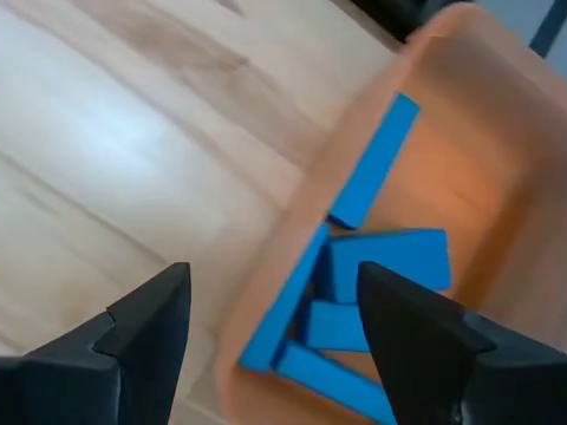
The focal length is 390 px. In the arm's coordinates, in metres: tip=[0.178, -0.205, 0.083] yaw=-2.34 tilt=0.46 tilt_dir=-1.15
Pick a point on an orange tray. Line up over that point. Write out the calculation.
Orange tray: pixel (496, 177)
Where the gripper would land: (223, 262)
Offset right in the picture ~ 0.167 m
Offset up in the picture ~ 0.049 m
Picture right, in the arm's axes = (cos(yaw), sin(yaw)) = (cos(-2.34), sin(-2.34)) = (-0.696, -0.718)
Picture up, in the arm's axes = (-sin(yaw), cos(yaw)) = (0.718, -0.696)
Move = offset right * picture right + offset up * picture up = 0.167 * (-0.696, -0.718) + 0.049 * (0.718, -0.696) = (-0.081, -0.154) m
Target = tip + move = (0.178, -0.205) + (-0.081, -0.154) = (0.097, -0.359) m
Distance to move = sqrt((-0.081)**2 + (-0.154)**2) = 0.174 m
Lined up already (within 0.02 m)? 0.174 >= 0.02, so no
